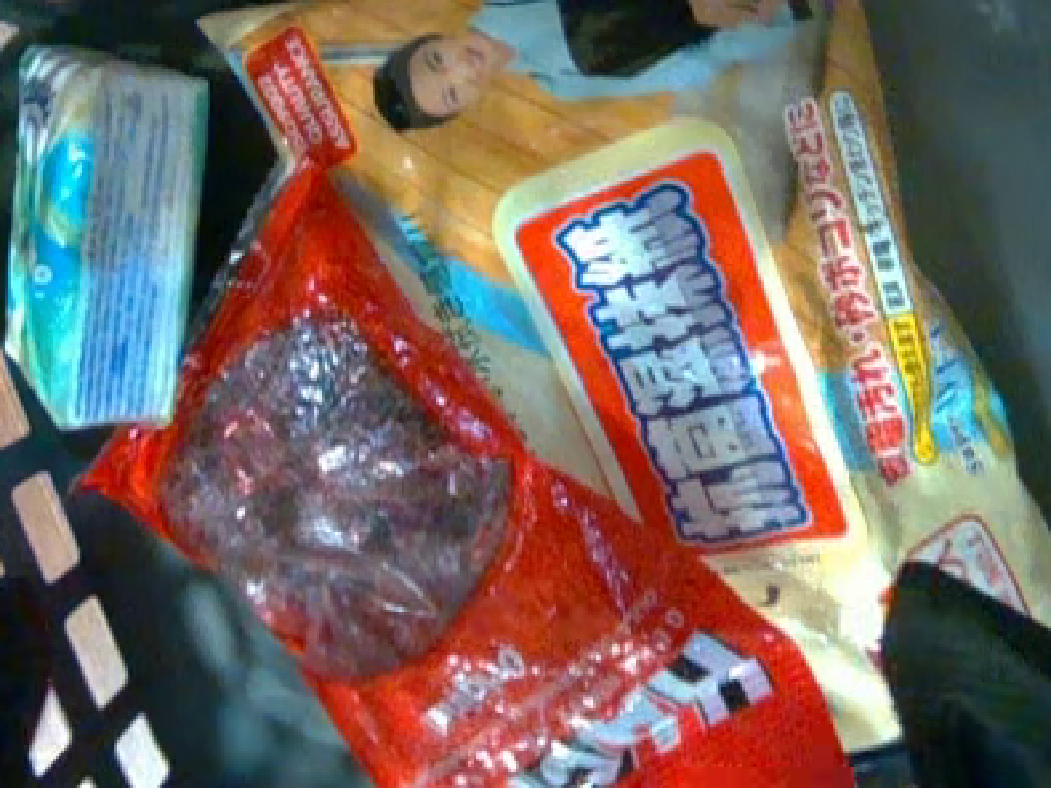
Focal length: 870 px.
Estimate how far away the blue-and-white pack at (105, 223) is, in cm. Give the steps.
Physical size ≈ 7.4 cm
Edge pixels: (93, 423), (116, 57)
Size in pixels = sqrt((116 - 93)^2 + (423 - 57)^2) = 367 px
Distance from the camera = focal length * physical size / size in pixels = 870 * 7.4 / 367 = 17.5 cm
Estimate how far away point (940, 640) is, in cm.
8.5
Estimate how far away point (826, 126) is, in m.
0.160
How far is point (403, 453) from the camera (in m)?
0.173
